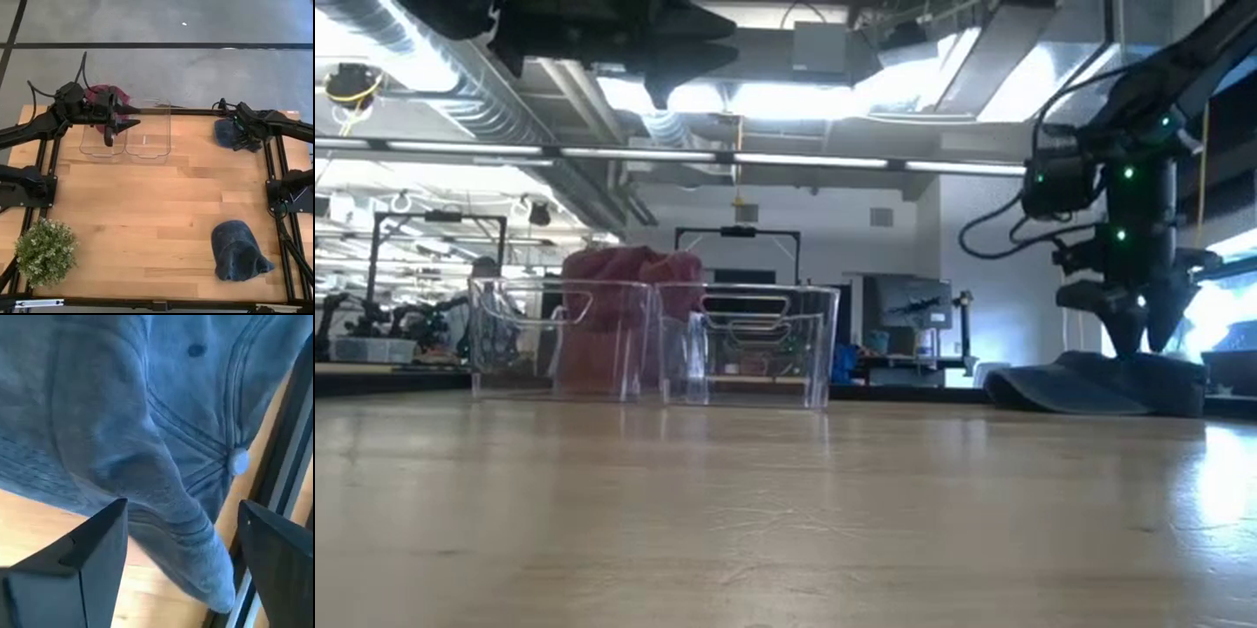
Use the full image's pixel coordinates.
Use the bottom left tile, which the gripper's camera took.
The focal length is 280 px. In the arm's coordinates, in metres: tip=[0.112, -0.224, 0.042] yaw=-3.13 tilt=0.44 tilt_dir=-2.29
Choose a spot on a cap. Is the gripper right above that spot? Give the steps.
Cap: at (177, 518)
Going straight down, the gripper lands at: (174, 515)
Gap right in the picture ≈ 0.002 m
Gap up in the picture ≈ -0.002 m
Picture right, in the arm's axes = (cos(yaw), sin(yaw)) = (cos(-3.13), sin(-3.13)) = (-1.000, -0.012)
Picture up, in the arm's axes = (-sin(yaw), cos(yaw)) = (0.012, -1.000)
Move = gap right · picture right + gap up · picture up = 0.002 · (-1.000, -0.012) + (-0.002) · (0.012, -1.000) = (-0.002, 0.002) m
Target = tip + move = (0.112, -0.224) + (-0.002, 0.002) = (0.110, -0.222) m
Length of the move = √((-0.002)² + 0.002²) = 0.003 m
Lined up (within 0.02 m)? 0.003 < 0.02, so yes
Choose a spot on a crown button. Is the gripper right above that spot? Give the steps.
Crown button: at (235, 464)
Going straight down, the gripper lands at: (174, 515)
Gap right in the picture ≈ 0.049 m
Gap up in the picture ≈ 0.020 m
Picture right, in the arm's axes = (cos(yaw), sin(yaw)) = (cos(-3.13), sin(-3.13)) = (-1.000, -0.012)
Picture up, in the arm's axes = (-sin(yaw), cos(yaw)) = (0.012, -1.000)
Move = gap right · picture right + gap up · picture up = 0.049 · (-1.000, -0.012) + 0.020 · (0.012, -1.000) = (-0.049, -0.021) m
Target = tip + move = (0.112, -0.224) + (-0.049, -0.021) = (0.063, -0.245) m
Length of the move = √((-0.049)² + (-0.021)²) = 0.053 m
Lined up (within 0.02 m)? 0.053 ≥ 0.02, so no
